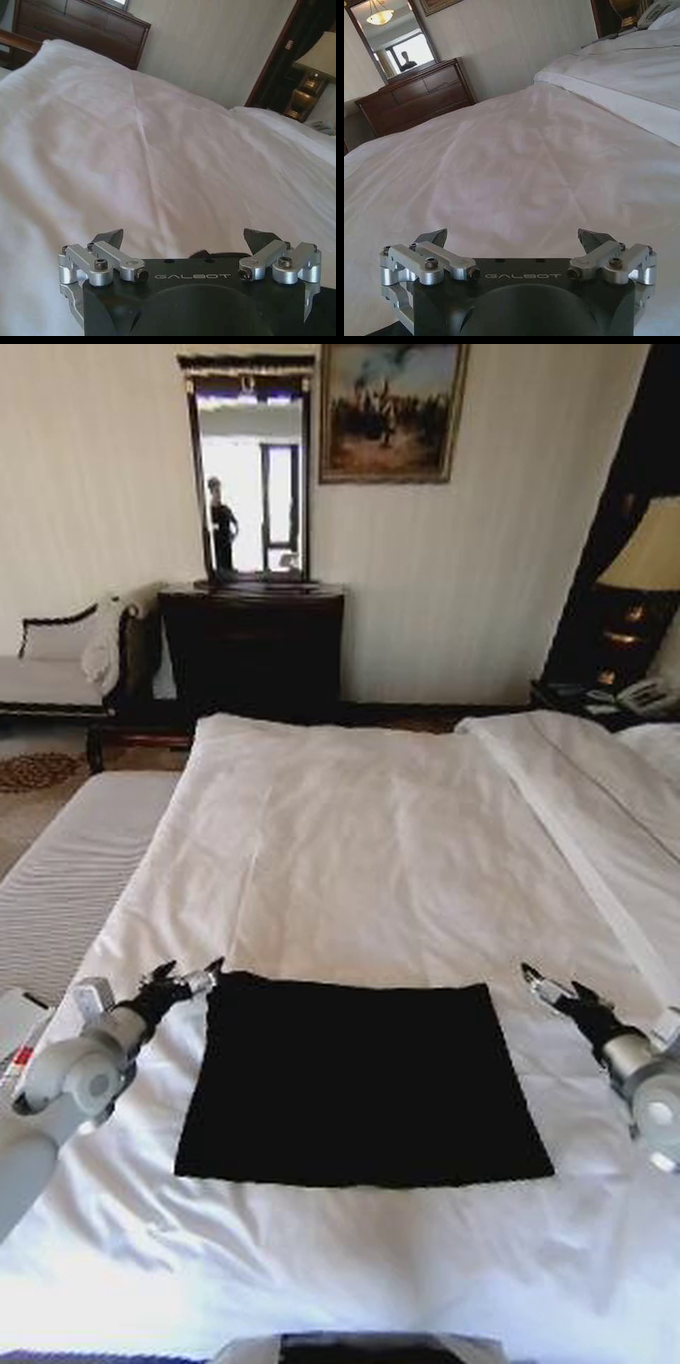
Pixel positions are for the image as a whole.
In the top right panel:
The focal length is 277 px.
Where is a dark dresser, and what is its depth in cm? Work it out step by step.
Pixel: (416, 96)
Edge pixels: (363, 116), (465, 78)
Size in the image = √((465 - 363)² + (116 - 78)²) = 109 px
Actual size ≈ 115.8 cm
Depth = focal length × actual size / size in the image = 277 × 115.8 / 109 = 294.3 cm
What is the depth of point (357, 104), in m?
2.863
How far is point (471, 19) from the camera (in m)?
3.014
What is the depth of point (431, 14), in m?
2.980
